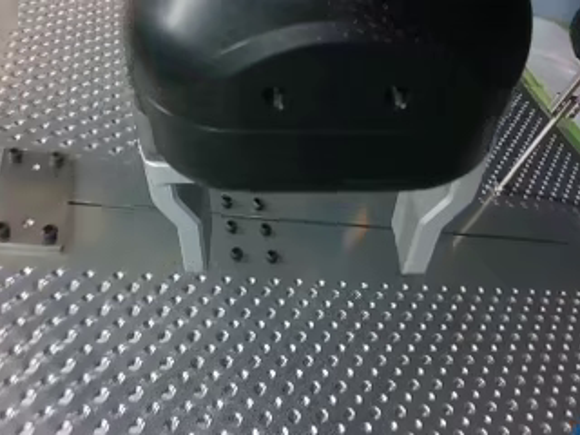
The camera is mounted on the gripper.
point [84, 372] depth estimate (cm) ... 32.8
lens-to-point [24, 367] distance (cm) ... 31.8
camera depth of point [40, 415] (cm) ... 30.1
depth at point [245, 339] (cm) ... 38.8
point [225, 238] z-depth (cm) ... 44.7
3D distance between point [84, 372] and point [2, 406] (cm) ... 4.7
distance from camera to point [203, 294] (cm) ... 39.9
